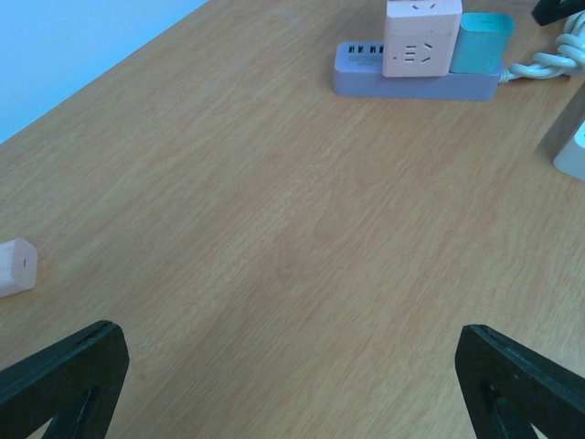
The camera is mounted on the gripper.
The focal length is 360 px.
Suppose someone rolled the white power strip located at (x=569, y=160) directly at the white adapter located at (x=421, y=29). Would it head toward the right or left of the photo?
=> left
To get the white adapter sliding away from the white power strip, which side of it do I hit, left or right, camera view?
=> right
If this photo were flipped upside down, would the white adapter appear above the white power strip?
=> no
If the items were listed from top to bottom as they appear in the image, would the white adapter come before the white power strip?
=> yes
